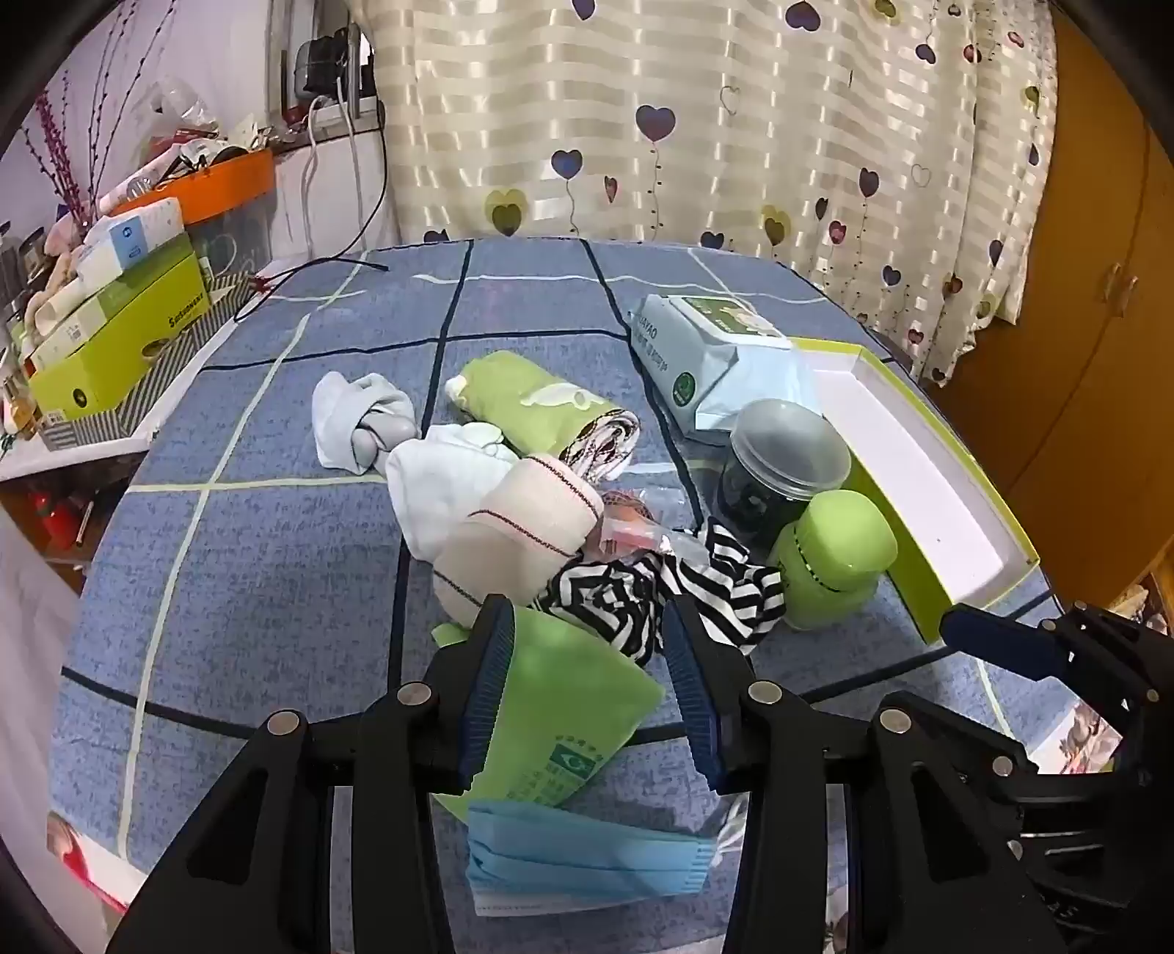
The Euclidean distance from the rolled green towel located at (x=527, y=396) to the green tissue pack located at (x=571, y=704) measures 158 millimetres.
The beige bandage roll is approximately 42 millimetres in width.
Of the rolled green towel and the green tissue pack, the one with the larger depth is the rolled green towel.
